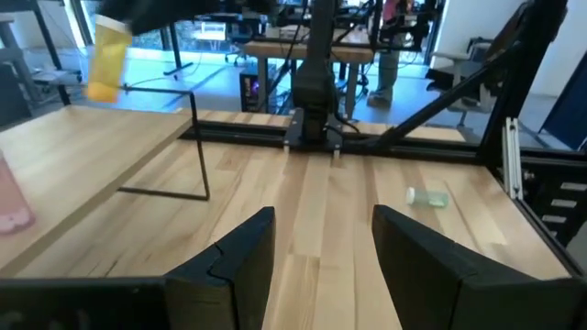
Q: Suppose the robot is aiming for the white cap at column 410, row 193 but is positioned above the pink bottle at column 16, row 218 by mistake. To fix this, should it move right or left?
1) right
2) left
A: 1
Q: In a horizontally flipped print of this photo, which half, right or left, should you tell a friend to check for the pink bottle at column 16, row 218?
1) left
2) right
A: 2
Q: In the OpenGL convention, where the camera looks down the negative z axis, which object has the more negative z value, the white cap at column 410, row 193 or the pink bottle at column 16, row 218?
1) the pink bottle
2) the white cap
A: 2
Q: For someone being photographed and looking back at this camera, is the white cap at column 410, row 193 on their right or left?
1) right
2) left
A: 2
